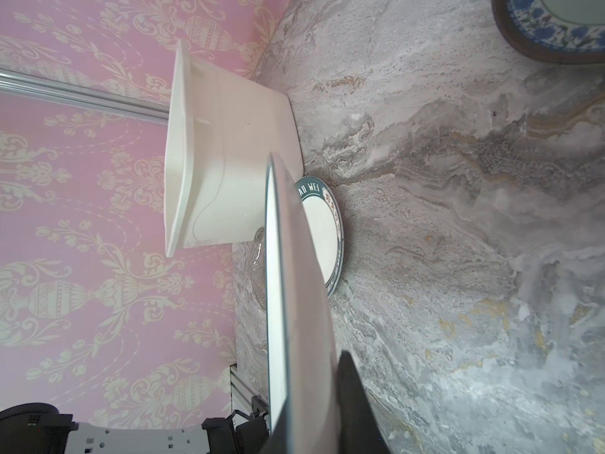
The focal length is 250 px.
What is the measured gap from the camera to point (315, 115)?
39.4 cm

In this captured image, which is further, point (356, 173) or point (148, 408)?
point (148, 408)

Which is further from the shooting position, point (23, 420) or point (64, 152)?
point (64, 152)

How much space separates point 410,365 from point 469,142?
0.662ft

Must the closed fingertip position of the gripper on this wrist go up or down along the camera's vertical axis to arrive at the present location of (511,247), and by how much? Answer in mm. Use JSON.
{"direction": "up", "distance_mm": 34}

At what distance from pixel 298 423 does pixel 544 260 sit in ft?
0.613

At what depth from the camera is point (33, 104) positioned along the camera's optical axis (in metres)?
0.685

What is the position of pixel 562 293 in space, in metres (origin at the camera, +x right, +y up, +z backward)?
(0.164, -0.039, -0.148)

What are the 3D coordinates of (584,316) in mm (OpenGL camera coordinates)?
(169, -51, -140)

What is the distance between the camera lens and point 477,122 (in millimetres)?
190

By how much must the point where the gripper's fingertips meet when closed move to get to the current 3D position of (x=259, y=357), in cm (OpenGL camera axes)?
(-10.2, -22.9, -50.1)

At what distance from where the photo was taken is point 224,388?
79.2 cm

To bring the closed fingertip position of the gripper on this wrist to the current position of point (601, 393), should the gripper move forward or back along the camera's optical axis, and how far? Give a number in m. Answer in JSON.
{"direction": "forward", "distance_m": 0.039}

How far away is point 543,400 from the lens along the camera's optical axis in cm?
15.7

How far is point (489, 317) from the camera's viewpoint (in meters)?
0.185

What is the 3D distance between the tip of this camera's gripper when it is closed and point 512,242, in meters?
0.167

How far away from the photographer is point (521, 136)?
16.6 centimetres

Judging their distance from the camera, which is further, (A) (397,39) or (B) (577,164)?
(A) (397,39)

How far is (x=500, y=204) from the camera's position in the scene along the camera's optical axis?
0.582ft

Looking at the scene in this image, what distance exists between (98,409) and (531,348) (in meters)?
0.868

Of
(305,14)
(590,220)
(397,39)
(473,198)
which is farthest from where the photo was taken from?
(305,14)

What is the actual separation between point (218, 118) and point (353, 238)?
23.8 centimetres

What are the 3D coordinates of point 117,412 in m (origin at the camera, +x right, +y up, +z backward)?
(-0.447, -0.423, -0.672)

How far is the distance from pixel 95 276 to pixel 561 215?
87.9cm

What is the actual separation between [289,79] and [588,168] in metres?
0.445

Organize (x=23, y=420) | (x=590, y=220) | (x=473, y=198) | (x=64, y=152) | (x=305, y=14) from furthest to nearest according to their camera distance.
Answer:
(x=64, y=152), (x=305, y=14), (x=23, y=420), (x=473, y=198), (x=590, y=220)

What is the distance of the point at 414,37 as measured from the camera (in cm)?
24.0
